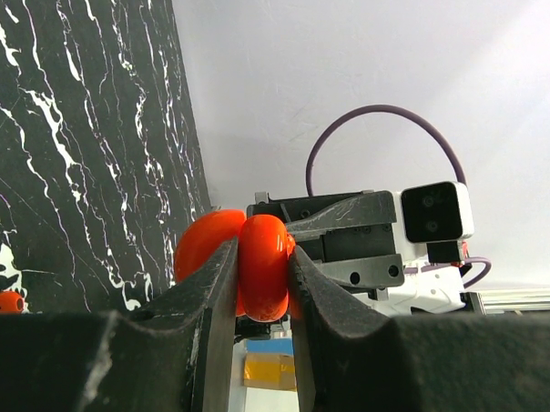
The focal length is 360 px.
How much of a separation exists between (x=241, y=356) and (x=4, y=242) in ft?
2.828

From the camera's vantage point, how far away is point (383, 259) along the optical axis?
0.235 m

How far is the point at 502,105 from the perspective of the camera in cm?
66.8

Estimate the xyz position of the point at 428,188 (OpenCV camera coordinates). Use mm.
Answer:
(111, -13, 259)

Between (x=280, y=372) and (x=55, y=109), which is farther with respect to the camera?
(x=280, y=372)

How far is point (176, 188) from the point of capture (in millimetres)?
539

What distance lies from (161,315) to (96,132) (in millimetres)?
302

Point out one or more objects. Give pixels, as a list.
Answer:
- open red case (209,243)

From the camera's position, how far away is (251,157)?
2.409 feet

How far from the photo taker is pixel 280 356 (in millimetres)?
999

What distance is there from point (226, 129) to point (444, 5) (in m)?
0.437

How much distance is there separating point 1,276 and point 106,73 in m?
0.224

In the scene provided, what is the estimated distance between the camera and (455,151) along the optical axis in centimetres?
71.5

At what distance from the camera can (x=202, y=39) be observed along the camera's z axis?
627mm

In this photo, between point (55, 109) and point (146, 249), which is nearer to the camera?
point (55, 109)

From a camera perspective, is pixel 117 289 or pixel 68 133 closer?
pixel 68 133

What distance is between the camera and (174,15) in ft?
1.911

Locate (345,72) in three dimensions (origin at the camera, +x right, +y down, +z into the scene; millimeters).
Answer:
(129, -245, 652)
